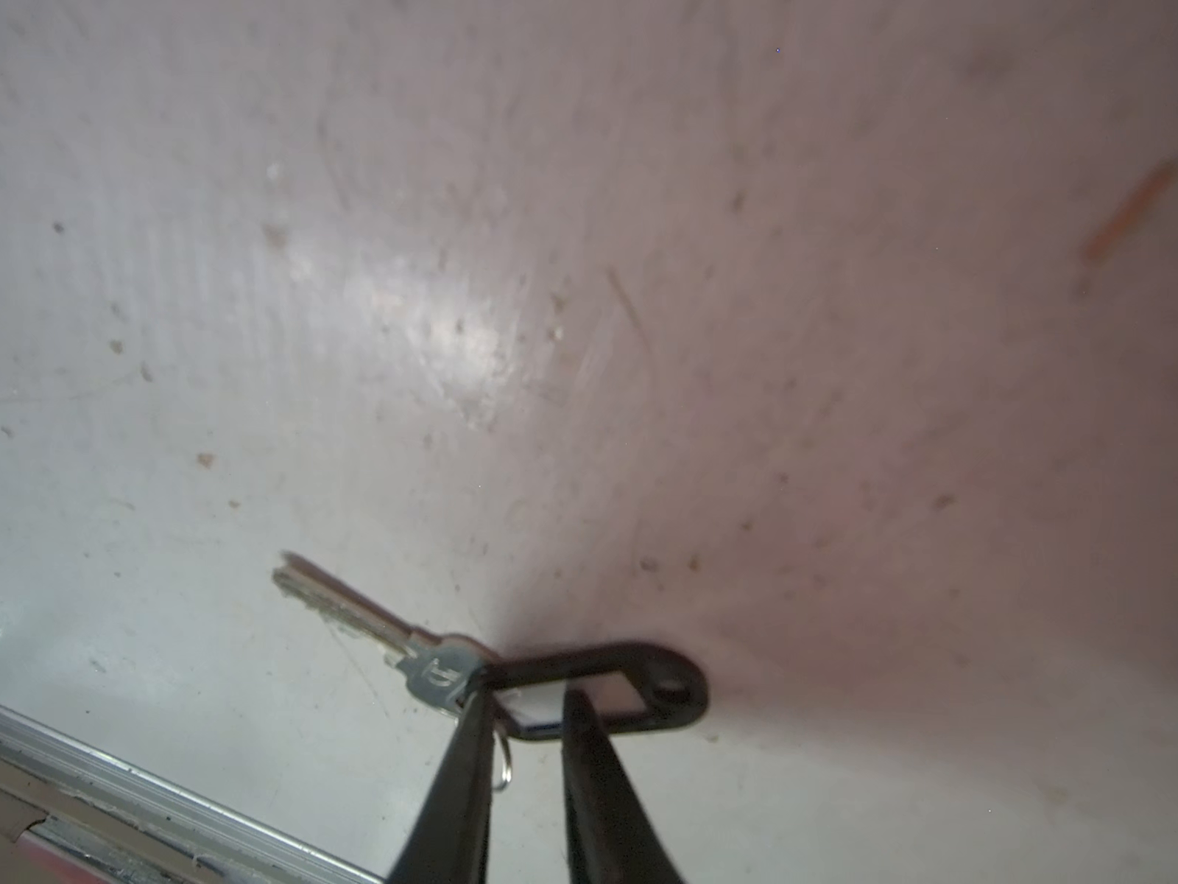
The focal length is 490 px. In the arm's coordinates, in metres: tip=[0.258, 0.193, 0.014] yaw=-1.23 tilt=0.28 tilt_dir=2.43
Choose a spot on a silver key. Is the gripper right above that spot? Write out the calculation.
Silver key: at (438, 661)
Going straight down, the gripper lands at: (533, 700)
Gap right in the image ≈ -0.020 m
Gap up in the image ≈ 0.003 m
Image right, in the arm's axes = (cos(yaw), sin(yaw)) = (cos(-1.23), sin(-1.23)) = (0.334, -0.942)
Image up, in the arm's axes = (-sin(yaw), cos(yaw)) = (0.942, 0.334)
Move = gap right × image right + gap up × image up = -0.020 × (0.334, -0.942) + 0.003 × (0.942, 0.334) = (-0.004, 0.020) m
Goal = tip + move = (0.258, 0.193) + (-0.004, 0.020) = (0.254, 0.213) m
Length of the move = √((-0.004)² + 0.020²) = 0.02040 m
Lined up (within 0.02 m)? 0.02040 ≥ 0.02, so no
